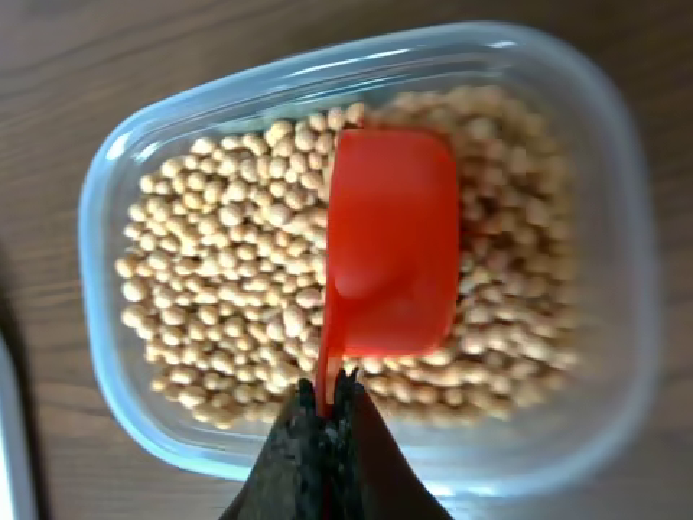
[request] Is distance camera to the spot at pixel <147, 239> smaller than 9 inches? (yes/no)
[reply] Yes
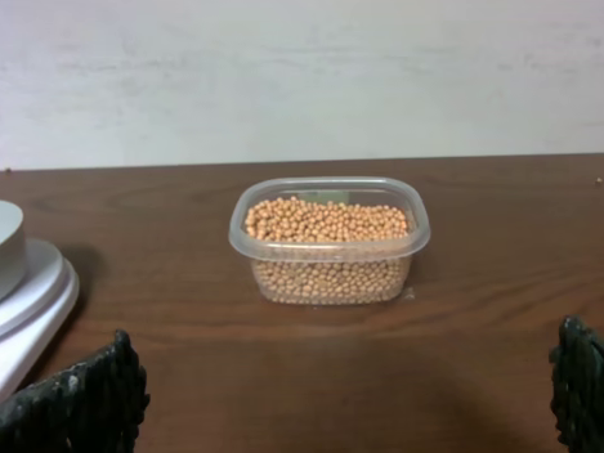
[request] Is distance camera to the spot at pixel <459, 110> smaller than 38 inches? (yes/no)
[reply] Yes
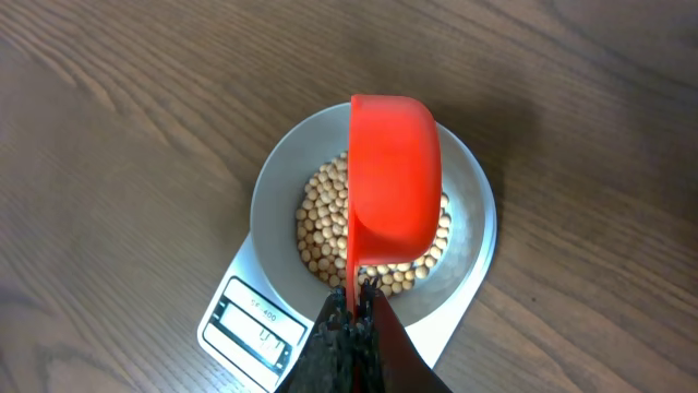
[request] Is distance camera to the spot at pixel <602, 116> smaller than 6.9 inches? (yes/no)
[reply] No
